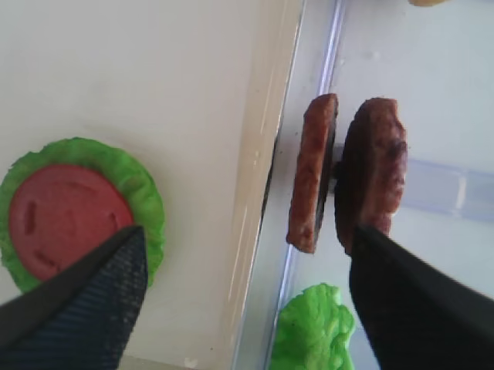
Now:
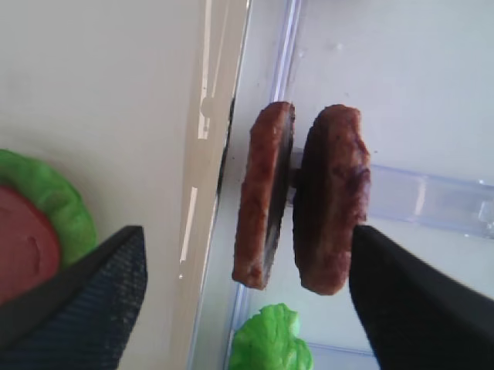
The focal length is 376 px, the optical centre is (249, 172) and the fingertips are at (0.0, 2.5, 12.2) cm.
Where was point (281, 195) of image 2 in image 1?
[326, 177]
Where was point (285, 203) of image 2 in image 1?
[327, 192]
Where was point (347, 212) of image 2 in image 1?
[388, 176]
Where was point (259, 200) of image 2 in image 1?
[313, 168]
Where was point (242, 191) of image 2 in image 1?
[298, 164]
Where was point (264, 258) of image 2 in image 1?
[315, 221]
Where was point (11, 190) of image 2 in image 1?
[97, 173]
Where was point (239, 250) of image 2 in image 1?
[295, 212]
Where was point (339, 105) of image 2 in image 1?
[378, 98]
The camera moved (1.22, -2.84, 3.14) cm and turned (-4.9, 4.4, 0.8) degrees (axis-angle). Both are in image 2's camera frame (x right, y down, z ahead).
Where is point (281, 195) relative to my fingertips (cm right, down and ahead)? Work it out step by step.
Match in image 1: (326, 177)
Lens distortion: small
Without the rotation = (326, 177) rotated by (4.9, -4.4, -0.8) degrees = (296, 144)
Disparity in y = 144 - 195 = -51 px
Pixels from centre = 144 - 172 = -28 px
Depth = (focal length * move down - pixels from centre * move ahead) / disparity = (376 * (-2.84) - (-28) * 3.14) / (-51) = (-1067.84 - (-87.92)) / (-51) = -979.92 / (-51) = 19.2 cm
Right of the camera = (x - centre x) * depth / focal length = (281 - 249) * 19.2 / 376 = 1.6 cm
Down from the camera = (y - centre y) * depth / focal length = (195 - 172) * 19.2 / 376 = 1.2 cm
From the fingertips = (right, down, depth) - fingertips = (1.6, 1.2, 19.2) - (0.0, 2.5, 12.2) = (1.6, -1.3, 7.0) cm
Would closing now pinch that exact spot? no
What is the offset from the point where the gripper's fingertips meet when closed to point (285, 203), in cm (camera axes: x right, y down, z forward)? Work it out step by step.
Match in image 1: (327, 192)
Lens distortion: small
Without the rotation = (327, 192) rotated by (4.9, -4.4, -0.8) degrees = (297, 159)
Disparity in y = 159 - 203 = -44 px
Pixels from centre = 159 - 172 = -13 px
Depth = (focal length * move down - pixels from centre * move ahead) / disparity = (376 * (-2.84) - (-13) * 3.14) / (-44) = (-1067.84 - (-40.82)) / (-44) = -1027.02 / (-44) = 23.3 cm
Right of the camera = (x - centre x) * depth / focal length = (285 - 249) * 23.3 / 376 = 2.2 cm
Down from the camera = (y - centre y) * depth / focal length = (203 - 172) * 23.3 / 376 = 1.9 cm
From the fingertips = (right, down, depth) - fingertips = (2.2, 1.9, 23.3) - (0.0, 2.5, 12.2) = (2.2, -0.6, 11.1) cm
Would closing now pinch that exact spot? no
